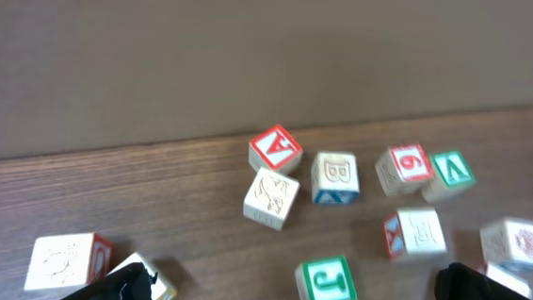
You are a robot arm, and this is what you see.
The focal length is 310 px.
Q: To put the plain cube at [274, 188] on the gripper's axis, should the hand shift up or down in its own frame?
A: down
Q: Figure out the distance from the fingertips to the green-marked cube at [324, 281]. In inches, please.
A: 4.0
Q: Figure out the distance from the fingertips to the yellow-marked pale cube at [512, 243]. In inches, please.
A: 8.0
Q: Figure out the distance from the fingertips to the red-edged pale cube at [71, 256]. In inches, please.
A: 6.0
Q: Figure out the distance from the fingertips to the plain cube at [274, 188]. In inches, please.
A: 4.7
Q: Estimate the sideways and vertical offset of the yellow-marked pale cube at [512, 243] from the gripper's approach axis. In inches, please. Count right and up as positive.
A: [6.1, -2.9]
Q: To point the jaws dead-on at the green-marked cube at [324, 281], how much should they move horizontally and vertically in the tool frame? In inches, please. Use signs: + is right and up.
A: [0.6, -2.9]
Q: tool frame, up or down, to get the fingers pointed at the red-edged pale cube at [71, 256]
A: down
